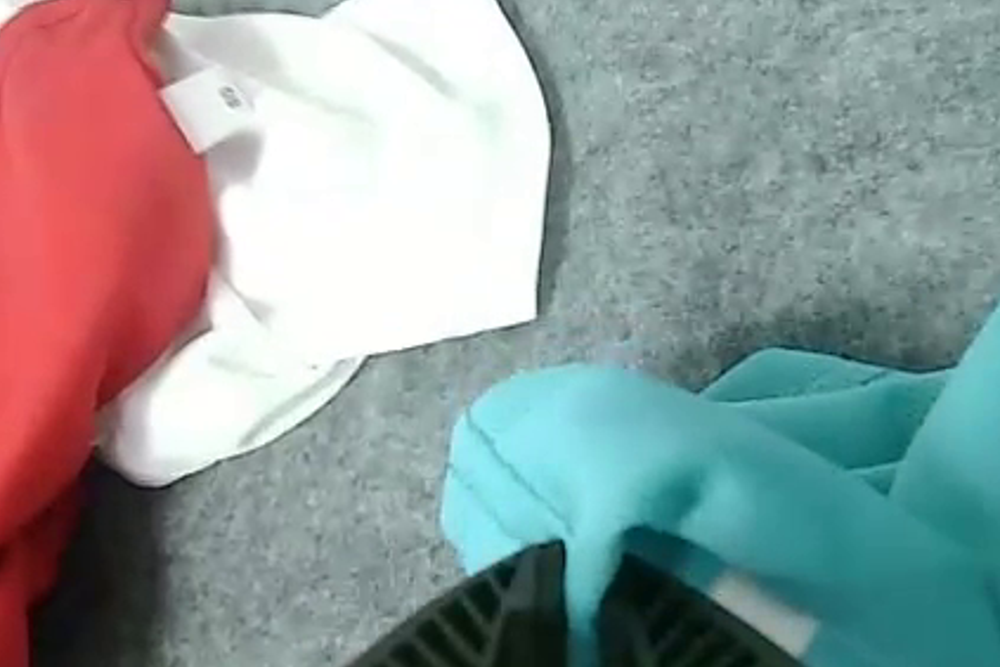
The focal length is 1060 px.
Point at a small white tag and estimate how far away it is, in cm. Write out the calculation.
Pixel: (209, 105)
Opposite edges: (176, 124), (240, 88)
Span in pixels = sqrt((240 - 176)^2 + (124 - 88)^2) = 73 px
Physical span ≈ 1.6 cm
Depth = focal length * physical span / span in pixels = 1060 * 1.6 / 73 = 23.2 cm
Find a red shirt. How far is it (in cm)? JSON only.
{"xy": [57, 280], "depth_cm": 21.9}
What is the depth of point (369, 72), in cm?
24.5
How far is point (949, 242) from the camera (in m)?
0.187
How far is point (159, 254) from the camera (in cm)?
22.5
